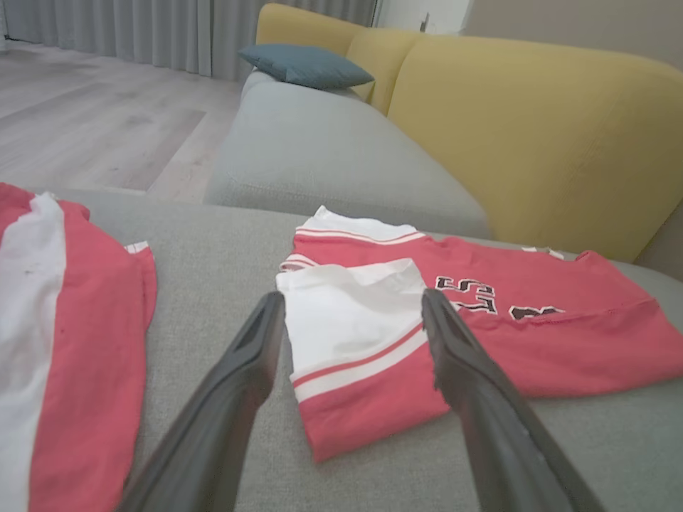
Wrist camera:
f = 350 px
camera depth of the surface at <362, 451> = 18.8 cm
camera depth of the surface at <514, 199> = 70.8 cm
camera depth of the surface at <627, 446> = 22.4 cm
